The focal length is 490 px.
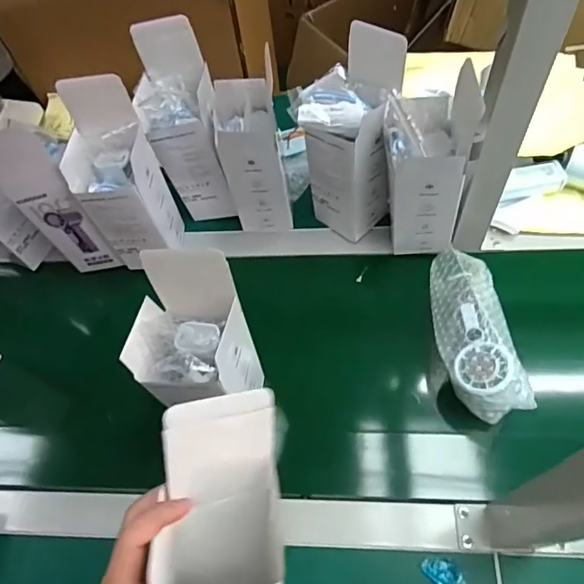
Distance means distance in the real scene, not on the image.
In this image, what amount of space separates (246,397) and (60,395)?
82.0cm

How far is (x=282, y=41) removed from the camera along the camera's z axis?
184.6 centimetres

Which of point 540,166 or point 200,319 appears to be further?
point 540,166

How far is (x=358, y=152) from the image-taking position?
1.744 feet

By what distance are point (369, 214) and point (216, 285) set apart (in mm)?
299

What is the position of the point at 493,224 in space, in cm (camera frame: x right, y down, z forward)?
(26.0, -8.7, 63.0)

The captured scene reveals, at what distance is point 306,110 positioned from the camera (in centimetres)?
51.8

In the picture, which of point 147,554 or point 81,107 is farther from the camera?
point 81,107

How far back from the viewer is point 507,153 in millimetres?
486

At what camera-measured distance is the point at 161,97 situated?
56.2 cm

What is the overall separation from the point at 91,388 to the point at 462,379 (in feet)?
2.586

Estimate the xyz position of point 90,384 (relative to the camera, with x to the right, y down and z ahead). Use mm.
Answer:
(-418, 192, 1000)

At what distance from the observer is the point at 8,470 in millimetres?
1003

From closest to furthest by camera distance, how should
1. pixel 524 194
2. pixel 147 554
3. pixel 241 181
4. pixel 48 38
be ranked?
pixel 147 554, pixel 241 181, pixel 524 194, pixel 48 38

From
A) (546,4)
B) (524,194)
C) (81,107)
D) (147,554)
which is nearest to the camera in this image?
(147,554)

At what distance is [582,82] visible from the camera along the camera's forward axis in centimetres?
72.5

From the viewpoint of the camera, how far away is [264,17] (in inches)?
41.42

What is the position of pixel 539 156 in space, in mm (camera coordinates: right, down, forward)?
(329, -181, 649)

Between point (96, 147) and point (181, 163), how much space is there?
4.10 inches

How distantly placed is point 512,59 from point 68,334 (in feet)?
2.852

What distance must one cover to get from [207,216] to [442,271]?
33.0cm

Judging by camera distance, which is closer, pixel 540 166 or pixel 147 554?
pixel 147 554

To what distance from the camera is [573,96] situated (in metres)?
0.703
